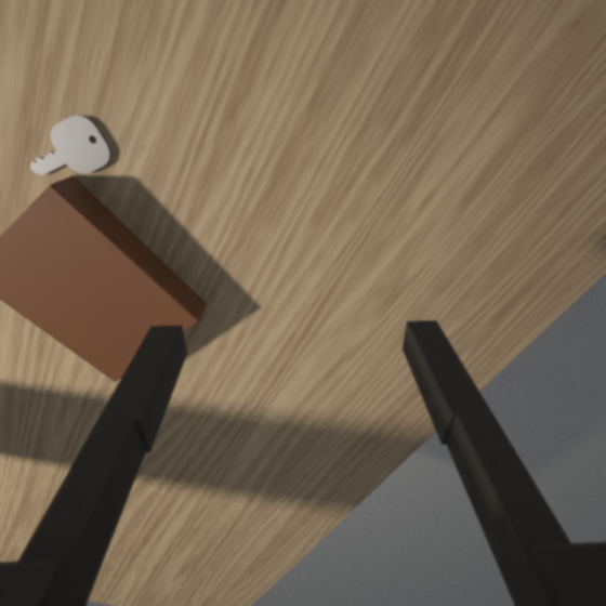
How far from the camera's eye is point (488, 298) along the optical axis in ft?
0.811

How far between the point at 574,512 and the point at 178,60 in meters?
2.401

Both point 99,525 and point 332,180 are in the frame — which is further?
point 332,180

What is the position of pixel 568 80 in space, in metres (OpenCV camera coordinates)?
(0.134, -0.112, 0.184)

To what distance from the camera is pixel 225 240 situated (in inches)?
8.64

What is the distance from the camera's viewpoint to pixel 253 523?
0.372 metres

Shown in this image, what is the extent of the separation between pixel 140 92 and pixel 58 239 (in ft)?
0.282

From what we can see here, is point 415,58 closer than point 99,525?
No

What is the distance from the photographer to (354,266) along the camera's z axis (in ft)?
0.760

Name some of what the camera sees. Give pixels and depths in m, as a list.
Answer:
- key (75, 147): 0.188 m
- box (89, 278): 0.203 m

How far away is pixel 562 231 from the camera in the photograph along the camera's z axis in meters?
0.225

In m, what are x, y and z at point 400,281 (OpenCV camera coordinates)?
(0.064, -0.014, 0.238)

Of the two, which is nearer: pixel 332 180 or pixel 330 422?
pixel 332 180

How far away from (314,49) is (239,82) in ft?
0.128

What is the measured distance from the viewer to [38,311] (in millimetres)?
213

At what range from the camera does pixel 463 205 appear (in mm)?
214

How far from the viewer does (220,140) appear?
192 millimetres

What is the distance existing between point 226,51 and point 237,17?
1.4 centimetres
